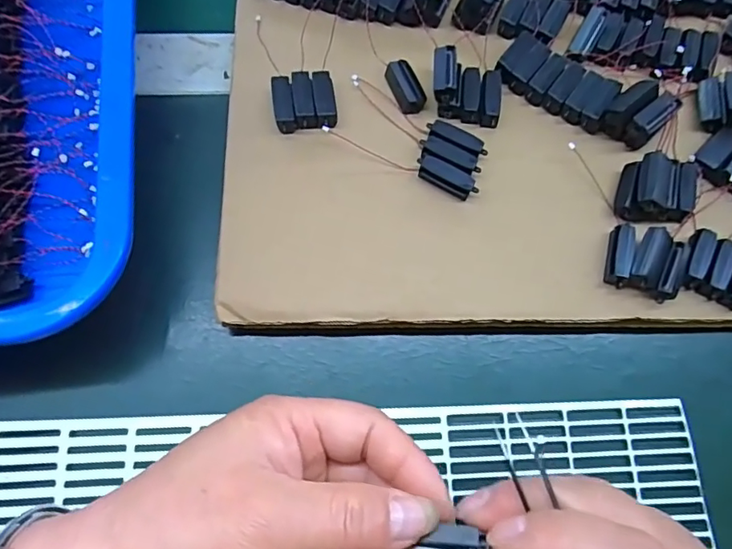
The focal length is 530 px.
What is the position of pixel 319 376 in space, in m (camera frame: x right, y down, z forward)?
(-0.022, 0.048, 0.249)

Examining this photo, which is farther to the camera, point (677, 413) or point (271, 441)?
point (677, 413)

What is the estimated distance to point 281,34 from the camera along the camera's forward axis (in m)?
0.280

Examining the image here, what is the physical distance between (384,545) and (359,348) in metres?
0.100

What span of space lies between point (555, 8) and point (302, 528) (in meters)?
0.284

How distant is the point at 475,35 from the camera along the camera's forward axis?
28.8 centimetres

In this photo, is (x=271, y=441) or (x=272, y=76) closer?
(x=271, y=441)

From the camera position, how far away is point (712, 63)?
0.281 m

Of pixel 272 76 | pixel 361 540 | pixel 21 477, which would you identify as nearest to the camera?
pixel 361 540

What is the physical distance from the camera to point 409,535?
0.558 ft

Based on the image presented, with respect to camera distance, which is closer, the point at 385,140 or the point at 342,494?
the point at 342,494

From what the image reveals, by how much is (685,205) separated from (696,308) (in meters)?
0.050

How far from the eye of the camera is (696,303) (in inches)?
9.81

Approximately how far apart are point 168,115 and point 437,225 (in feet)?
0.517

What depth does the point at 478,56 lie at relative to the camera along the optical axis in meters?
0.282

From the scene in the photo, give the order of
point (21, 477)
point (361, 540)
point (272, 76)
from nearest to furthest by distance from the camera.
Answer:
point (361, 540), point (21, 477), point (272, 76)

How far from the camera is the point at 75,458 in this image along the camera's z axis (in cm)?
23.3

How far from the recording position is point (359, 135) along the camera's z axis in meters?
0.267

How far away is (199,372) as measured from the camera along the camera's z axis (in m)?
0.247

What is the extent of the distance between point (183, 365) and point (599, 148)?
0.234 m

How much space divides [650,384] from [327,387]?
0.155 meters

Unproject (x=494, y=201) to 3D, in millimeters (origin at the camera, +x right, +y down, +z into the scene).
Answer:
(63, -36, 261)

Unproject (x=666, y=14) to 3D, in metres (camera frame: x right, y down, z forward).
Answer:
(0.167, -0.145, 0.295)
